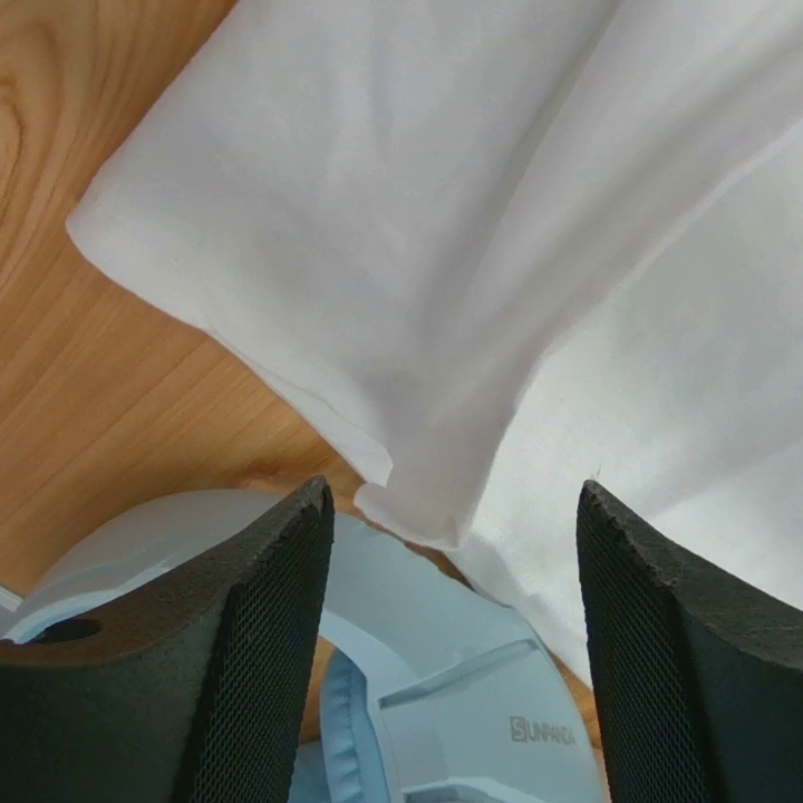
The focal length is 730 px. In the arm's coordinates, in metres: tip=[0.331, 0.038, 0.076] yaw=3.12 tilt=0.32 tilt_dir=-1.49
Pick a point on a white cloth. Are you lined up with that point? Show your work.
White cloth: at (712, 252)
Spot straight below the gripper: (464, 348)
Gap right in the image ≈ 0.064 m
Gap up in the image ≈ 0.030 m
Image right, in the arm's axes = (cos(yaw), sin(yaw)) = (cos(3.12), sin(3.12)) = (-1.000, 0.022)
Image up, in the arm's axes = (-sin(yaw), cos(yaw)) = (-0.022, -1.000)
Move = gap right · image right + gap up · image up = 0.064 · (-1.000, 0.022) + 0.030 · (-0.022, -1.000) = (-0.065, -0.029) m
New position = tip + move = (0.331, 0.038) + (-0.065, -0.029) = (0.266, 0.009) m
Length of the move = √((-0.065)² + (-0.029)²) = 0.071 m
Lined up (within 0.02 m)? 0.071 ≥ 0.02, so no
